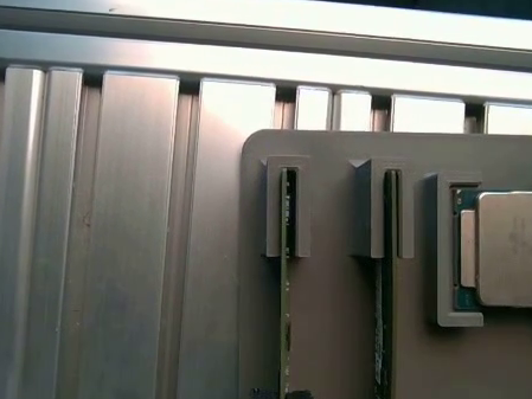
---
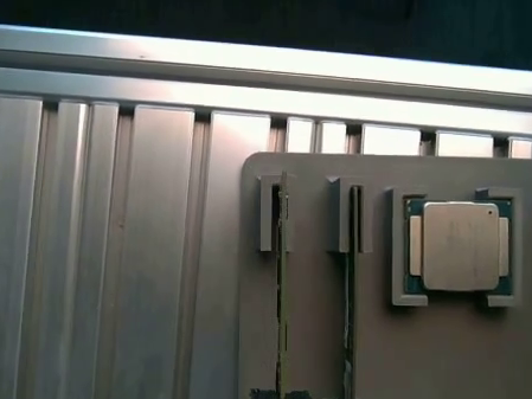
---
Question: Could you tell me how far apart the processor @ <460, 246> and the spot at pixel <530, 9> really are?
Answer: 1.212m.

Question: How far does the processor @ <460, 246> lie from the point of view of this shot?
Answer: 0.225m.

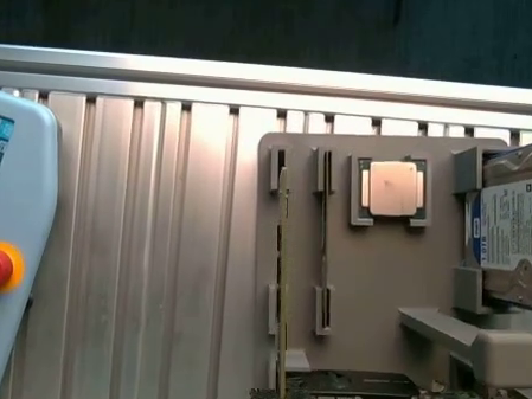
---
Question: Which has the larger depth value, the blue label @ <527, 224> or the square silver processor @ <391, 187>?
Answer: The square silver processor.

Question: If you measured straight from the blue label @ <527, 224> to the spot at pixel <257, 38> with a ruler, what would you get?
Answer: 1.087m.

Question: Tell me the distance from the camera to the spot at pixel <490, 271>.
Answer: 0.338m.

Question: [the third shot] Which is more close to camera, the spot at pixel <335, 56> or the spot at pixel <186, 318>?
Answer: The spot at pixel <186, 318>.

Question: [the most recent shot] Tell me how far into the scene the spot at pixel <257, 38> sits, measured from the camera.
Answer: 1.269m.

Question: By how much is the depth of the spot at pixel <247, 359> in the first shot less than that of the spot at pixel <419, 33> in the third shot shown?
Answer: 1.119m.

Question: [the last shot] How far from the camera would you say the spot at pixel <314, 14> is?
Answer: 1.286m.

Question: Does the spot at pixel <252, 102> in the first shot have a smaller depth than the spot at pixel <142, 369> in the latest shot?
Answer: Yes.

